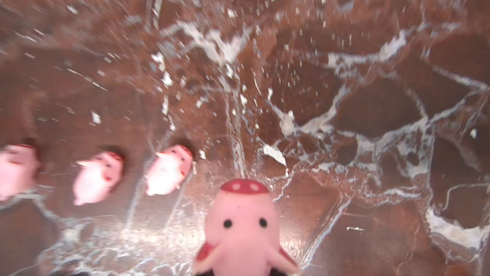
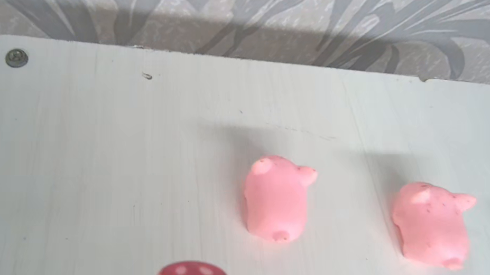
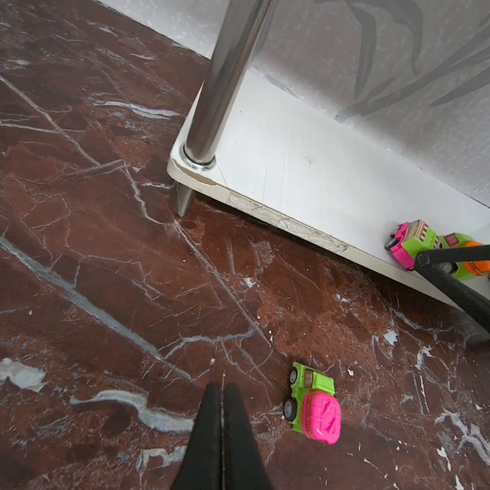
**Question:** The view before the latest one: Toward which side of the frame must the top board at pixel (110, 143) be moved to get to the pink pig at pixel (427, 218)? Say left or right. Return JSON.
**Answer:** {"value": "right"}

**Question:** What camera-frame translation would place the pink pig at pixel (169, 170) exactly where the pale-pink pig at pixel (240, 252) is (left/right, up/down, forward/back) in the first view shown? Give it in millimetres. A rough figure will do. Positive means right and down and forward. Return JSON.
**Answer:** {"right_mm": 63, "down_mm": 1, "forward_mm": -137}

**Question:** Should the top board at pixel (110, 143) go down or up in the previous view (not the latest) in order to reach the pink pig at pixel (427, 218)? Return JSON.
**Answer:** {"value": "down"}

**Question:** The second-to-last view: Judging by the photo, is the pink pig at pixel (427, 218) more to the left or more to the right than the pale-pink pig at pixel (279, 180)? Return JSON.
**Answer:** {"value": "right"}

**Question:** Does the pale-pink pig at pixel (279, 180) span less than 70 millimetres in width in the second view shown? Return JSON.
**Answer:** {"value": true}

